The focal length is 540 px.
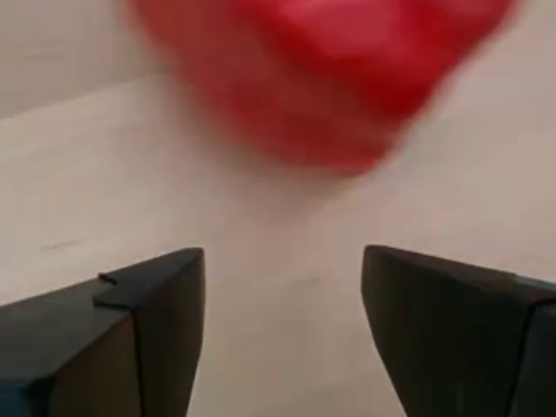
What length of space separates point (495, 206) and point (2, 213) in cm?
13.4

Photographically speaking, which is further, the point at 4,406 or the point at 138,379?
the point at 138,379

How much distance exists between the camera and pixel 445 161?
0.157 m

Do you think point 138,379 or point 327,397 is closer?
point 138,379

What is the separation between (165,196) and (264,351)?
4.8 cm

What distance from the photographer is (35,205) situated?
0.134 m

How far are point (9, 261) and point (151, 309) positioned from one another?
3.22 inches

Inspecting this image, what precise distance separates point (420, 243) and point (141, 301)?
10.3 centimetres

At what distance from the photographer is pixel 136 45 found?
0.145 metres

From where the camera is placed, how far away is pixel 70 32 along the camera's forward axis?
14.2 centimetres

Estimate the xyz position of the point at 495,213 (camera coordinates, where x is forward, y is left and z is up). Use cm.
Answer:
(15.7, -6.1, -0.1)

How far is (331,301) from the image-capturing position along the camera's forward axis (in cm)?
14.5

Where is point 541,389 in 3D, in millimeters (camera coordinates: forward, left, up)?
(64, -29, -20)

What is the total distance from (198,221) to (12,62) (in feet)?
0.218

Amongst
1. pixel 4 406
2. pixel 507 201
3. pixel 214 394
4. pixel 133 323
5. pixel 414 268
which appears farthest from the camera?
pixel 507 201

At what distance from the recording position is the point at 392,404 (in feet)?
0.472

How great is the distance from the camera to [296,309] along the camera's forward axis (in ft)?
0.470

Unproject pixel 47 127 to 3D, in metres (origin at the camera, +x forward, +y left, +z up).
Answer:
(0.137, 0.061, 0.022)

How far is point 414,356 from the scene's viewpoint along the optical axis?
3.60 inches

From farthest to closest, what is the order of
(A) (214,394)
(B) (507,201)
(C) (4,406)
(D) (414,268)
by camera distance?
(B) (507,201) → (A) (214,394) → (D) (414,268) → (C) (4,406)

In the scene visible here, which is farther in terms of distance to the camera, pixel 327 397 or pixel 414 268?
pixel 327 397

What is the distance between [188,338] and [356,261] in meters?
0.069

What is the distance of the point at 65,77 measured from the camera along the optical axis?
0.459 feet
